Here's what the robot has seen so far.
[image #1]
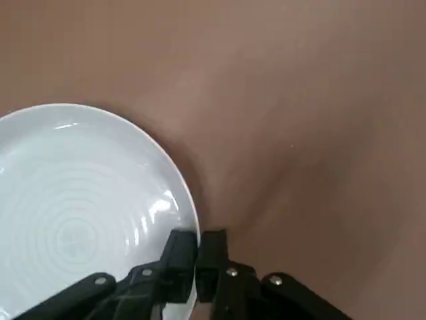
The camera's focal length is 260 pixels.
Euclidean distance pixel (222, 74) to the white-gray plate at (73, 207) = 12.7 cm
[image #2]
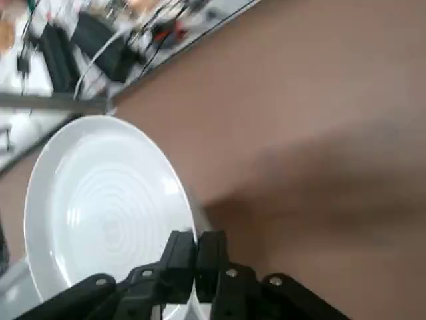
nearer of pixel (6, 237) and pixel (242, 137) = pixel (242, 137)
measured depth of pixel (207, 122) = 61.9 cm
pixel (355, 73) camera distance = 43.7 cm
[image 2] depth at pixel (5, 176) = 119.1 cm
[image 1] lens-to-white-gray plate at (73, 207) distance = 16.4 cm
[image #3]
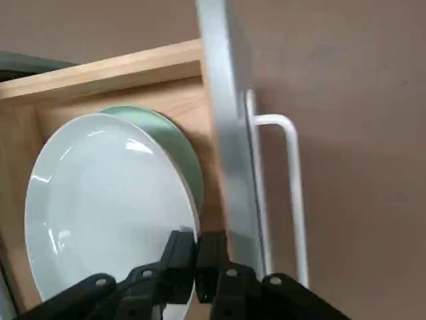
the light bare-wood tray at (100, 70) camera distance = 21.4 cm
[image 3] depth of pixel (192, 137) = 29.6 cm
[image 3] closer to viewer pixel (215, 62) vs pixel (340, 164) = pixel (215, 62)
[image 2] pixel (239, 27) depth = 54.5 cm
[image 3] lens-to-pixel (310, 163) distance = 44.2 cm
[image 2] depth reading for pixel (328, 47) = 45.6 cm
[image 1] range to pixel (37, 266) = 17.0 cm
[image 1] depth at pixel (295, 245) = 15.9 cm
